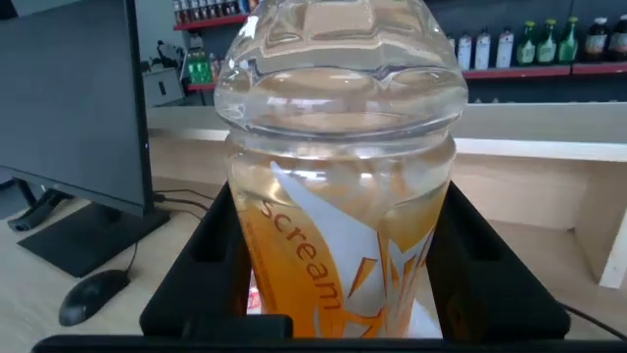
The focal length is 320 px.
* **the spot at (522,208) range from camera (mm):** 433
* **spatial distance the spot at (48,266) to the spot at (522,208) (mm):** 703
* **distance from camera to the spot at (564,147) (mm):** 299
